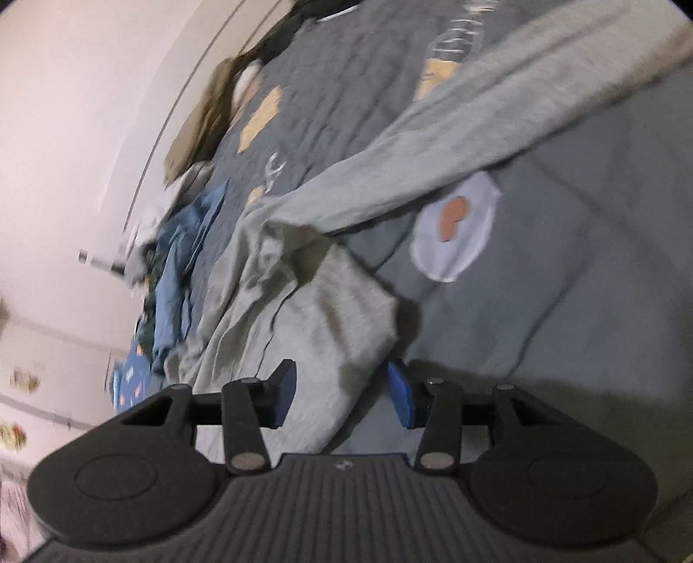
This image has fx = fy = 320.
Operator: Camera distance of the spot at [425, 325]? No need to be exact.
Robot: The camera is 16 centimetres from the spot at [425, 325].
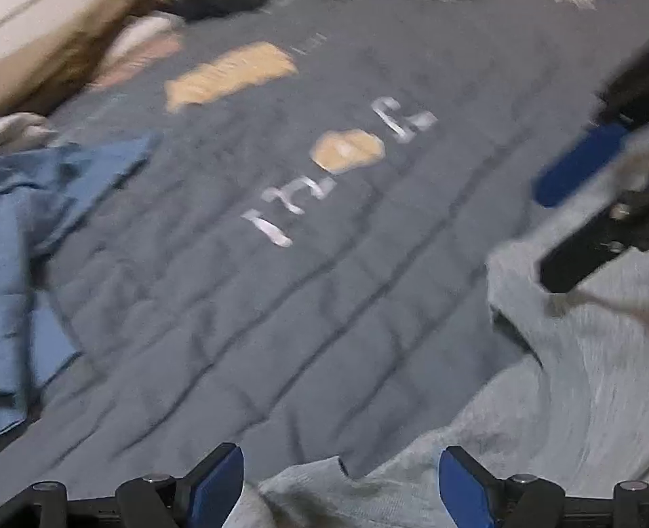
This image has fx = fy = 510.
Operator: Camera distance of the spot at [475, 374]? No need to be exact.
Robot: The camera is 23 centimetres from the spot at [475, 374].
